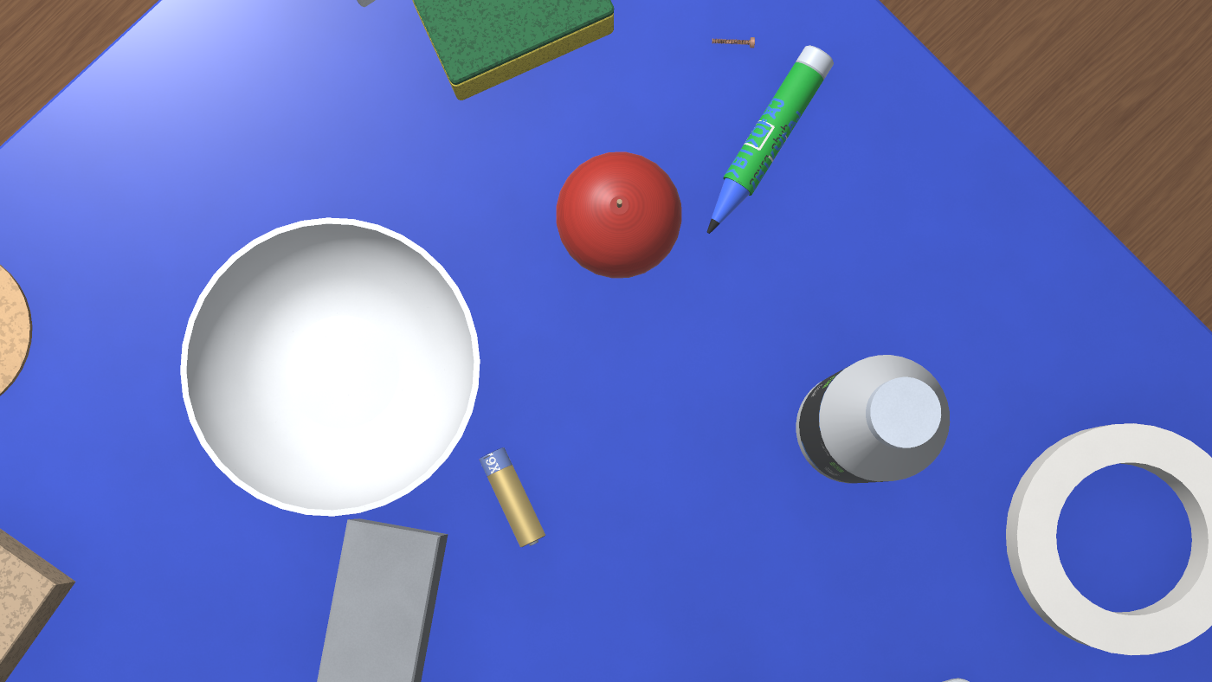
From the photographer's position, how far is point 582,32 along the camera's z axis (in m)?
0.87

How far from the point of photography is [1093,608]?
848mm

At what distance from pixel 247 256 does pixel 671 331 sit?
219 mm

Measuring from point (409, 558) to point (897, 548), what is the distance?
249 mm

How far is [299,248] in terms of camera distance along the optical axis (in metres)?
0.86

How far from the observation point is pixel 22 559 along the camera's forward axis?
84.4 centimetres

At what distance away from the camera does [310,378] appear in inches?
34.57

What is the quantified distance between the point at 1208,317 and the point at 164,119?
1117 mm

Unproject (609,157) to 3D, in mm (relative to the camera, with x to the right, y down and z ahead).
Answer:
(2, -91, 846)

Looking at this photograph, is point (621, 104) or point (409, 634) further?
point (621, 104)

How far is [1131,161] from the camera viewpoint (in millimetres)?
1666

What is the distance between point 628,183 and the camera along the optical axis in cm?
83.4

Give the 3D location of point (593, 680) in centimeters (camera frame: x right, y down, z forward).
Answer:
(-0.6, 17.3, 86.8)

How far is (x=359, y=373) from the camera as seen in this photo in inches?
34.58

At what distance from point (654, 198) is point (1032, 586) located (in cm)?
26.9
